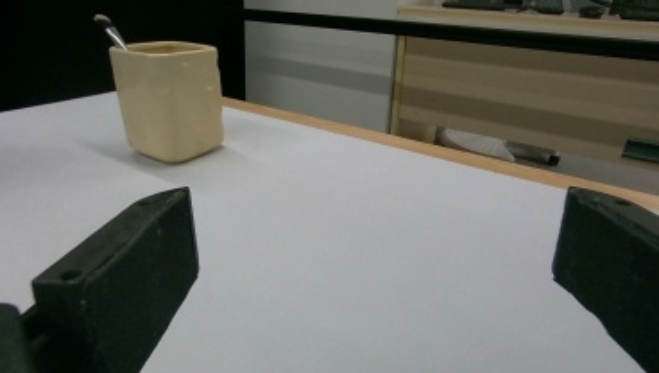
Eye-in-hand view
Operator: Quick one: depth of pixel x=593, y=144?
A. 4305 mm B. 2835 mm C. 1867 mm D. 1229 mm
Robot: D
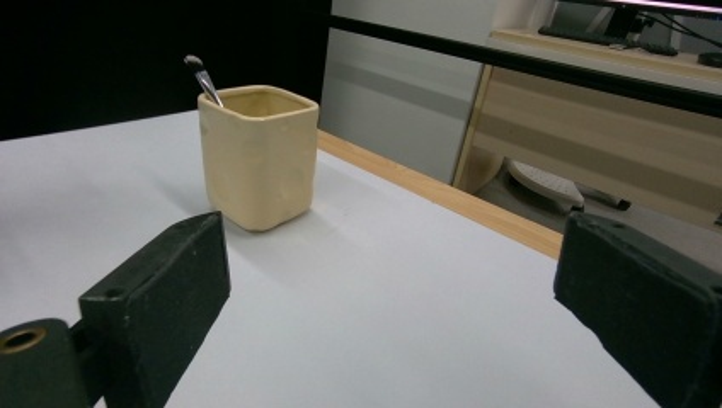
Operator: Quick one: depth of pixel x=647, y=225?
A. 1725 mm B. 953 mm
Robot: A
